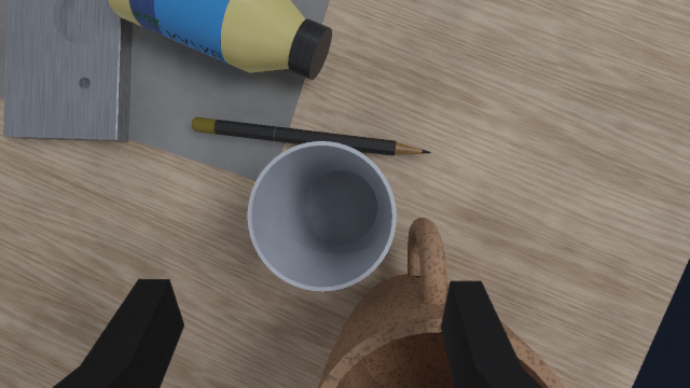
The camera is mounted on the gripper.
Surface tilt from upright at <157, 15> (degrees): 41
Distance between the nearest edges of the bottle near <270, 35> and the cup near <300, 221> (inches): 1.9
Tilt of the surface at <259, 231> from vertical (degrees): 3
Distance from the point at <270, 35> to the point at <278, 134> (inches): 2.3
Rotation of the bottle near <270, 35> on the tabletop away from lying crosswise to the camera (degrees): 24
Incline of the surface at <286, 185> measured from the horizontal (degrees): 86
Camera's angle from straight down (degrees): 5
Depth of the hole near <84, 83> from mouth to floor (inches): 0.2
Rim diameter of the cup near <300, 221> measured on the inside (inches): 2.3
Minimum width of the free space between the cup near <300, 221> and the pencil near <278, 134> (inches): 0.4
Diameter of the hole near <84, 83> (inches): 0.3
